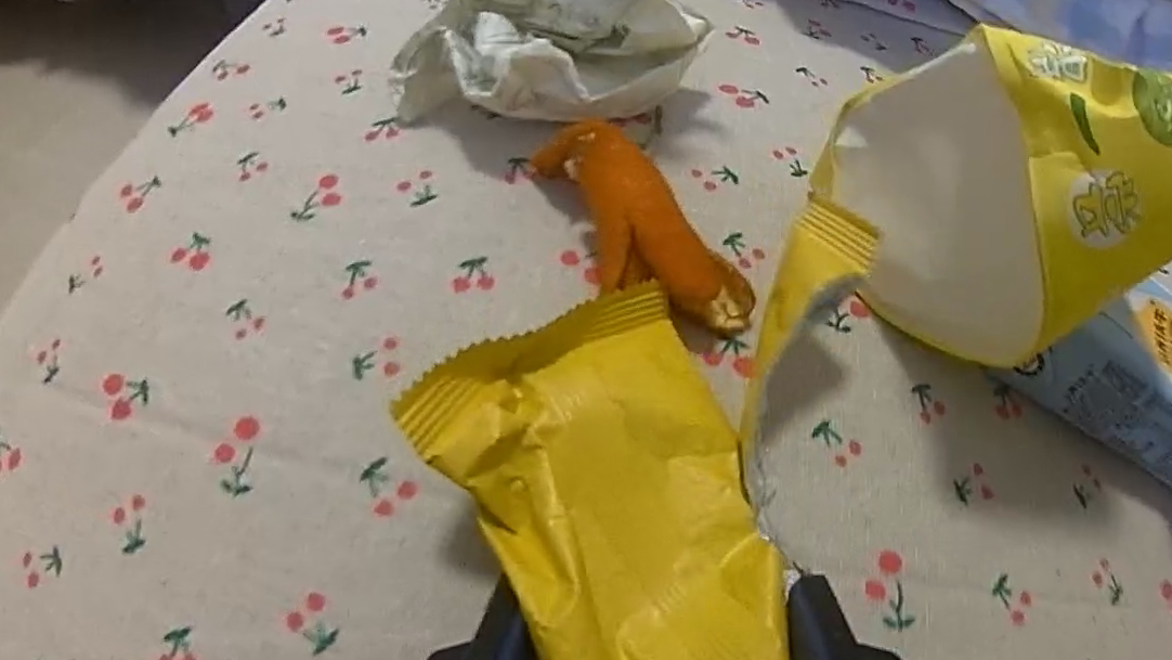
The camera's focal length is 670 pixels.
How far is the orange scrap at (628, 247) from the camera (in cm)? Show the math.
Actual span ~ 2.4 cm
Opposite edges: (599, 271), (679, 207)
Span in pixels = sqrt((679 - 599)**2 + (271 - 207)**2) = 102 px
Distance = focal length * actual span / span in pixels = 670 * 2.4 / 102 = 15.8 cm
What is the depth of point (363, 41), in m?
0.20
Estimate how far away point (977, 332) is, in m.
0.14
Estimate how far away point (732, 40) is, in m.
0.23
